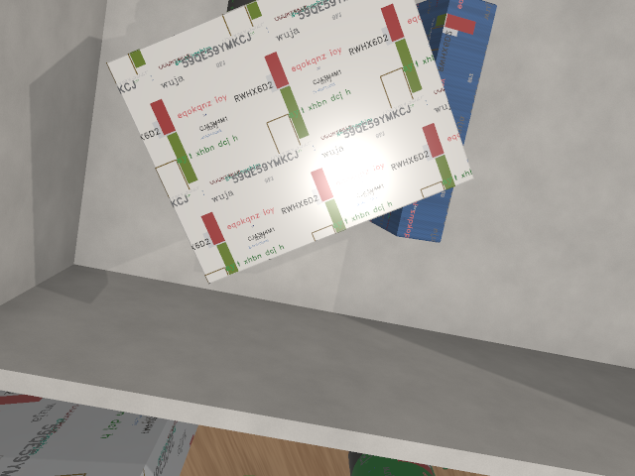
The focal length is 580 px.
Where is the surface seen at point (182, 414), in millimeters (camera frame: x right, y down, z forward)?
(-76, 98, 324)

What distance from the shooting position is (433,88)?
367 millimetres

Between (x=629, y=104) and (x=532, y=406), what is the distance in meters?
0.28

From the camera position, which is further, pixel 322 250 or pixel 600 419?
pixel 322 250

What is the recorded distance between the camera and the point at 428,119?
0.37 m

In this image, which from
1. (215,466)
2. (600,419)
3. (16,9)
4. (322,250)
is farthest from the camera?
(215,466)

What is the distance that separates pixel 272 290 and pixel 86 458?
207mm

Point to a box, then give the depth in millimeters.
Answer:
[292, 123], 368 millimeters

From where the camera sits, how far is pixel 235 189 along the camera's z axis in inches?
14.81

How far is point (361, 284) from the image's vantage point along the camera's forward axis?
21.10 inches

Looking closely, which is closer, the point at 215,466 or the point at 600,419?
the point at 600,419

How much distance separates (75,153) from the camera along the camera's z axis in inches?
19.06

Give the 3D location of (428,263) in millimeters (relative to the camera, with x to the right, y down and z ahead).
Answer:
(102, 23, 533)

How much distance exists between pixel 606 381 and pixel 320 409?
0.29 m

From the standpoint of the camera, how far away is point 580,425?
39.7 cm

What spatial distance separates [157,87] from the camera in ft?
1.18

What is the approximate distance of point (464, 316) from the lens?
0.54 m

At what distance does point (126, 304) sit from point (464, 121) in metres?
0.29
